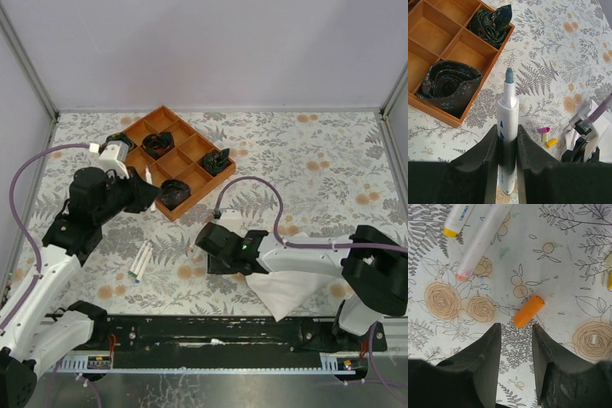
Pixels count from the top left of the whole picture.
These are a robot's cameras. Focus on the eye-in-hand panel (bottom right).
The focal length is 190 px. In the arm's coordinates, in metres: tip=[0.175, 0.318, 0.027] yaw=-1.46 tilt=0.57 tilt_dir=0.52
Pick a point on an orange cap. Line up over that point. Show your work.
Orange cap: at (528, 311)
Going straight down, the gripper lands at: (522, 318)
Offset right in the image ≈ 0.005 m
Offset up in the image ≈ 0.007 m
Image right, in the arm's axes = (cos(yaw), sin(yaw)) = (cos(-1.46), sin(-1.46)) = (0.111, -0.994)
Image up, in the arm's axes = (-sin(yaw), cos(yaw)) = (0.994, 0.111)
Move = offset right * image right + offset up * image up = 0.005 * (0.111, -0.994) + 0.007 * (0.994, 0.111) = (0.008, -0.004) m
New position = tip + move = (0.175, 0.318) + (0.008, -0.004) = (0.183, 0.314) m
Length of the move = sqrt(0.008^2 + (-0.004)^2) = 0.009 m
Lined up to begin with (within 0.02 m)? 0.009 < 0.02, so yes
